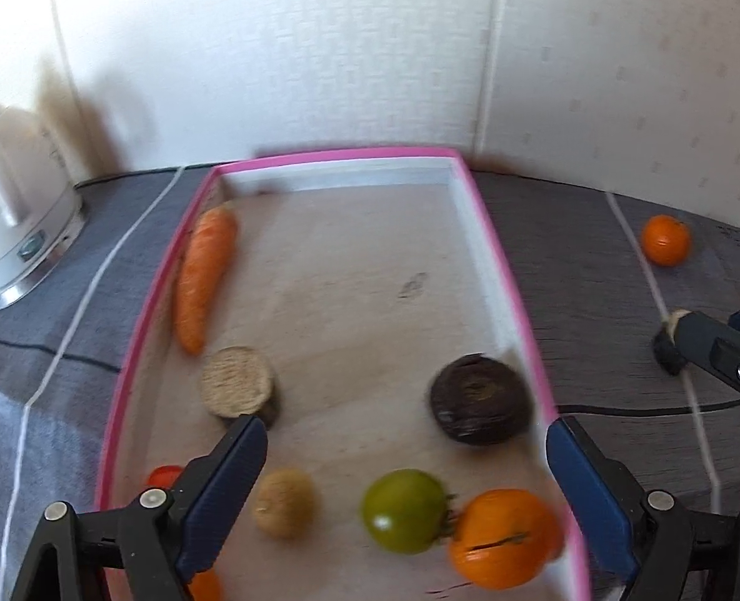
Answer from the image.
Which would the camera see as farther away: the pink-rimmed tray located at <500, 257> or point <544, 160>? Point <544, 160>
depth of point <95, 314>
No need to be exact. 22 cm
Quick one: point <444, 593> nearer the lens than point <580, 357>? Yes
What's the length of the vector from the pink-rimmed tray located at <500, 257> to point <430, 270>? No need to be exact. 5 cm
What is the depth value of point <430, 270>? No need to be exact. 23 cm
